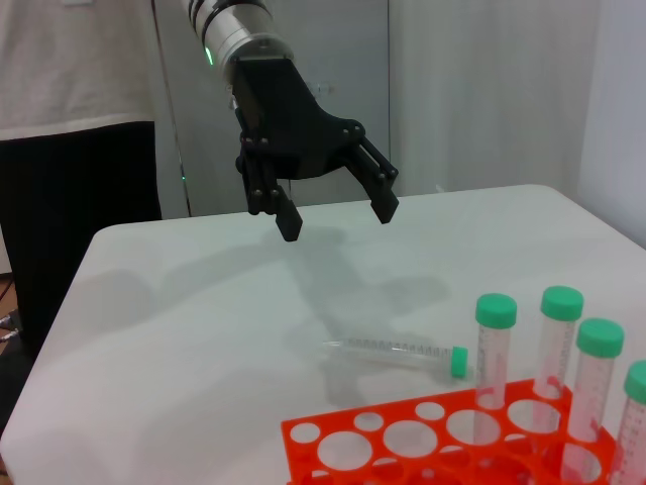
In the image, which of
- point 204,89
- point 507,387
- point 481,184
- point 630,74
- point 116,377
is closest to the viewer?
point 507,387

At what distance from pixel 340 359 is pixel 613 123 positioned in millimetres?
457

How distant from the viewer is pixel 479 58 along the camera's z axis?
1041 millimetres

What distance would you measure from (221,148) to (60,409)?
1251 mm

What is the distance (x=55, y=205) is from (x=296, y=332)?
0.57 meters

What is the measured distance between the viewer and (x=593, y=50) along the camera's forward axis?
2.443ft

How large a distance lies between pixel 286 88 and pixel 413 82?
40.09 inches

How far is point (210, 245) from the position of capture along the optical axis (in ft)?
2.35

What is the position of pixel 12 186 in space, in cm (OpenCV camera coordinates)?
(-46.2, -8.4, 90.0)

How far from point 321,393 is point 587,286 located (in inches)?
12.10

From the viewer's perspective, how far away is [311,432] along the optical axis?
378 millimetres

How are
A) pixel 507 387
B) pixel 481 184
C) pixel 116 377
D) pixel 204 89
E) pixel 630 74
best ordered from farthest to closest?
pixel 204 89 > pixel 481 184 > pixel 630 74 > pixel 116 377 > pixel 507 387

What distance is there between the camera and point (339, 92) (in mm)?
1589

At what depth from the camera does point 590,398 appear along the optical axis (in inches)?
12.86

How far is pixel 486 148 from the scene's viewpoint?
3.499 feet

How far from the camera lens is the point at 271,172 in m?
0.41

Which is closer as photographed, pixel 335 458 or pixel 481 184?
pixel 335 458

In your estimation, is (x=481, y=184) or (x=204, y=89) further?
(x=204, y=89)

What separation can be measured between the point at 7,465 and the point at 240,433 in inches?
6.09

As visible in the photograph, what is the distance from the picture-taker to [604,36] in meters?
0.72

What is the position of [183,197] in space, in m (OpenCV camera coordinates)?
(-0.408, -0.130, 1.704)

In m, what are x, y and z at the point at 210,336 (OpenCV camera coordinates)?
(-0.106, 0.082, 0.544)

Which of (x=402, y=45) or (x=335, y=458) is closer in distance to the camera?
(x=335, y=458)
